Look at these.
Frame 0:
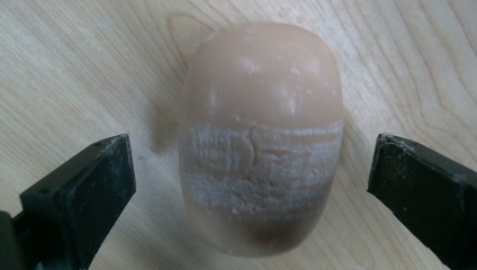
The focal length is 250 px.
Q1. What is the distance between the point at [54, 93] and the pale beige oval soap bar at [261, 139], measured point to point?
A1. 9.0cm

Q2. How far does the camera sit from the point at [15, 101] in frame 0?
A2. 10.3cm

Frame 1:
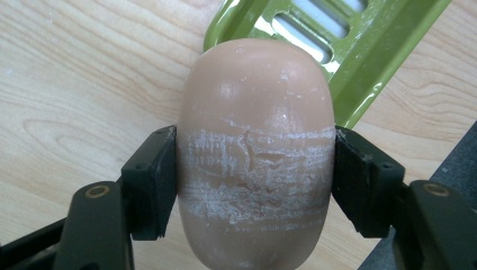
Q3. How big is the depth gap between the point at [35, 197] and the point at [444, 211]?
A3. 11.5cm

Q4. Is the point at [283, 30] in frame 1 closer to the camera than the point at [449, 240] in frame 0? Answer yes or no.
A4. No

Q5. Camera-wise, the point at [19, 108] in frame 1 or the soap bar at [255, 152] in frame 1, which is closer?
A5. The soap bar at [255, 152] in frame 1

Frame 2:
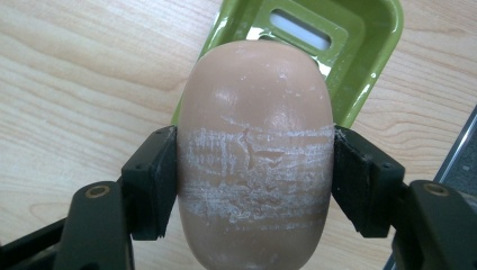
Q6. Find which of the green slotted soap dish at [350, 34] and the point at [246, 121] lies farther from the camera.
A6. The green slotted soap dish at [350, 34]

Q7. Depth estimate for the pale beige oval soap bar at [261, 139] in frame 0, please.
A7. 7.3cm

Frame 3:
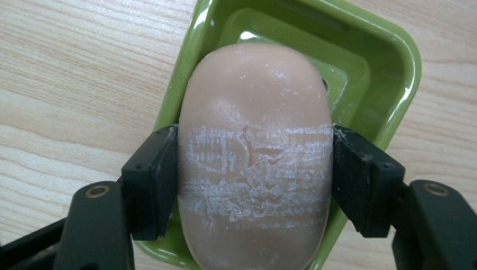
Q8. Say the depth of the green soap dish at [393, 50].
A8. 9.4cm

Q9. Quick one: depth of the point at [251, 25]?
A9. 11.7cm

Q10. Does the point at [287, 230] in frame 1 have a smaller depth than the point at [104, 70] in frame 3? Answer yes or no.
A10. Yes

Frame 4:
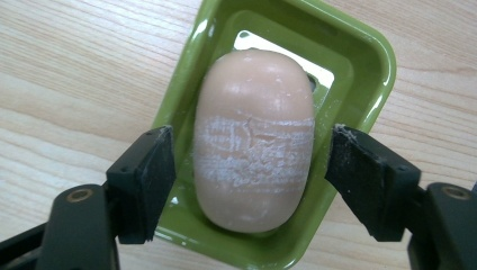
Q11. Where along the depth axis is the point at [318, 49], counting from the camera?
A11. 13.0cm

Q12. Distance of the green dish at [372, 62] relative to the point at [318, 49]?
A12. 2.8cm

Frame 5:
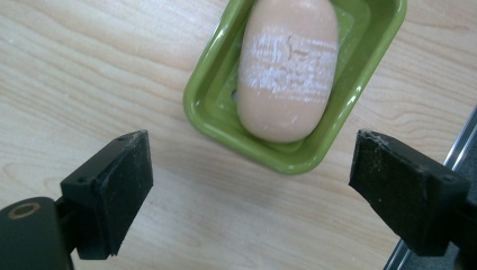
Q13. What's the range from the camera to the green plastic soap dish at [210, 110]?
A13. 14.7cm

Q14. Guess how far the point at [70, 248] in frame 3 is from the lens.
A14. 4.9cm

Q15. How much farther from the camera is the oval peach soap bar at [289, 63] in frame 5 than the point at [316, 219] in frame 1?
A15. 4.7cm

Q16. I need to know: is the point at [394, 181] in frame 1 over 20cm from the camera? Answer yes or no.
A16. No

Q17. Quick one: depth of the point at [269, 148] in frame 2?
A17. 7.5cm

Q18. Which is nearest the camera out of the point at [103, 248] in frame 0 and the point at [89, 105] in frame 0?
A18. The point at [89, 105] in frame 0

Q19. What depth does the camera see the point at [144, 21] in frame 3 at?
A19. 11.5cm

